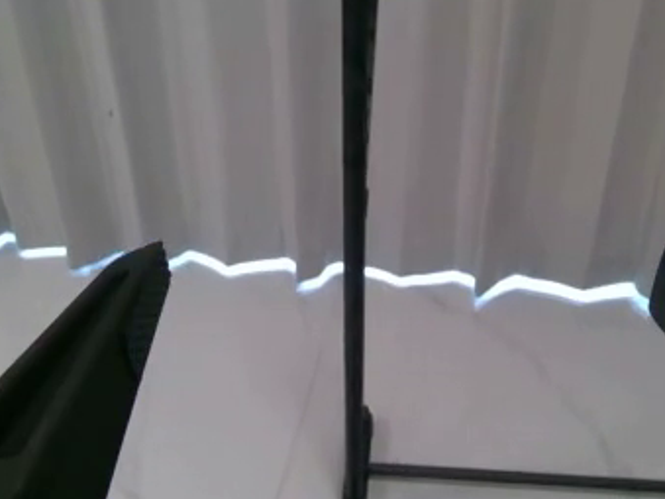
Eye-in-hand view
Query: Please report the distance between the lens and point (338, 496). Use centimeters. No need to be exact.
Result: Approximately 95 cm.
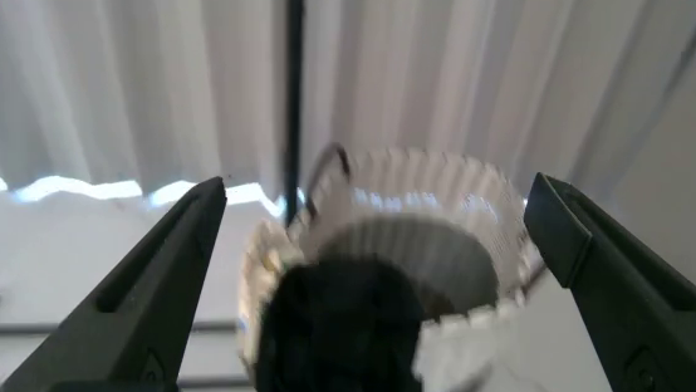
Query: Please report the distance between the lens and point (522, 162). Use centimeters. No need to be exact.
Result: Approximately 139 cm.
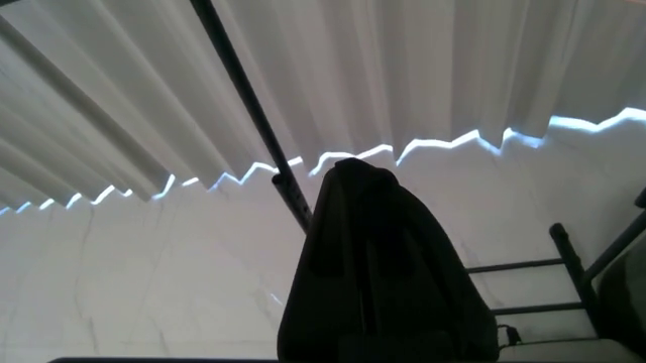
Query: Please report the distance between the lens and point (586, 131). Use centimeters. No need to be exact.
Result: Approximately 132 cm.
